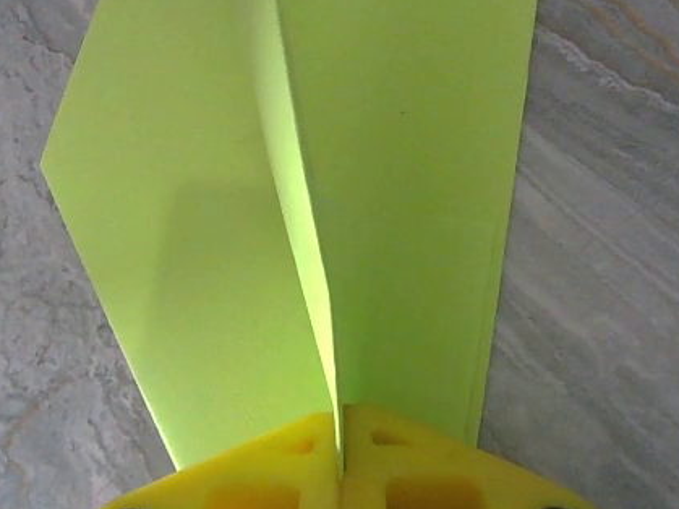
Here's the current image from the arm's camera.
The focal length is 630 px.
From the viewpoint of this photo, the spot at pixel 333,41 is 11.4 centimetres away.
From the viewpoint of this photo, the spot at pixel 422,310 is 9.9 centimetres away.
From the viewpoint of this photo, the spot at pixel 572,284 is 9.7 centimetres away.
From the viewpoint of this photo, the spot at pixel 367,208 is 10.5 centimetres away.
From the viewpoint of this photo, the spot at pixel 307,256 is 10.7 centimetres away.
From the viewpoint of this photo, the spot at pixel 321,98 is 11.2 centimetres away.
